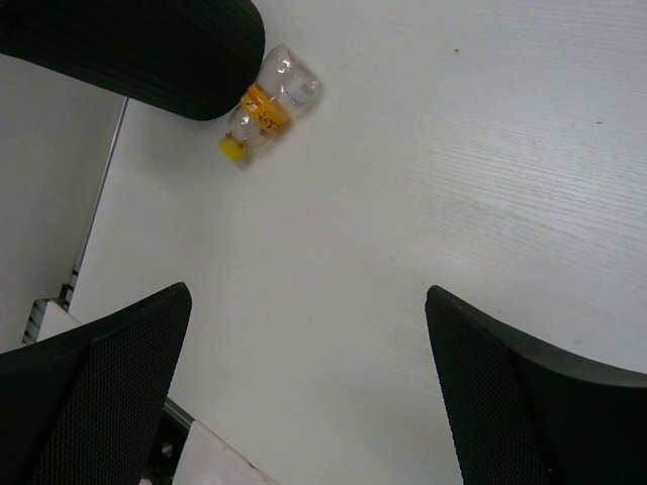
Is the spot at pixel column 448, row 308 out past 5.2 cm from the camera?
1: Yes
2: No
1: Yes
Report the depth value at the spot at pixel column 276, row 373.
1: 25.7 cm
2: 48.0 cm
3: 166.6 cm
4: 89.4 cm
2: 48.0 cm
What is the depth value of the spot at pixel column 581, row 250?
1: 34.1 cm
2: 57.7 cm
1: 34.1 cm
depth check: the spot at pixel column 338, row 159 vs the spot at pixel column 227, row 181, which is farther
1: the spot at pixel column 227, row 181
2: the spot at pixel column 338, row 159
1: the spot at pixel column 227, row 181
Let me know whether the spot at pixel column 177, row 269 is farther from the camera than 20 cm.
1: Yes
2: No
1: Yes
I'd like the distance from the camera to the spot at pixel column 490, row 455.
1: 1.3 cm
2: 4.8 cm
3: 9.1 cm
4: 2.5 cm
3: 9.1 cm
